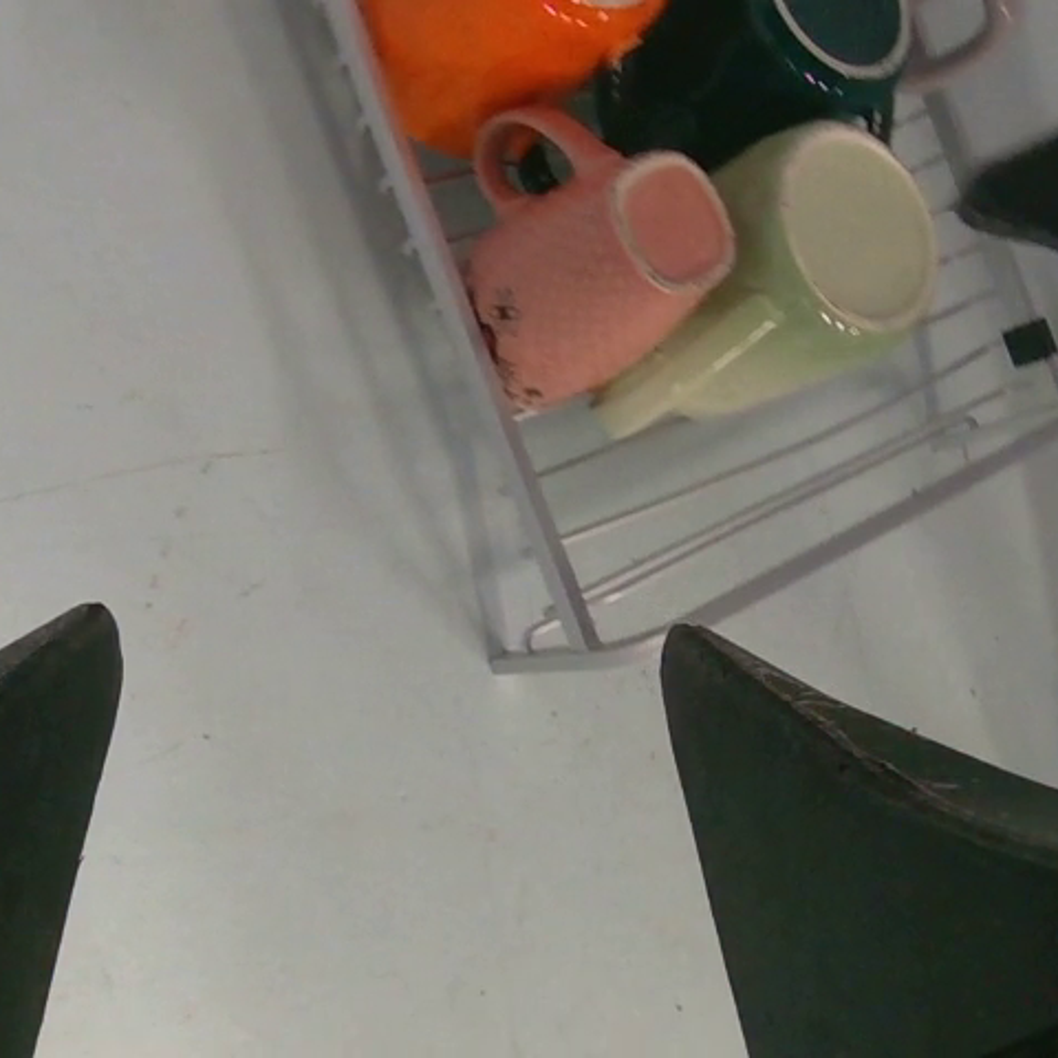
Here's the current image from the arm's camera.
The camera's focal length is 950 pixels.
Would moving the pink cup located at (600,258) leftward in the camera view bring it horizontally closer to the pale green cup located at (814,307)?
No
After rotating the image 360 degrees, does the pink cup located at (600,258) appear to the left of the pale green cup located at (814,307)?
Yes
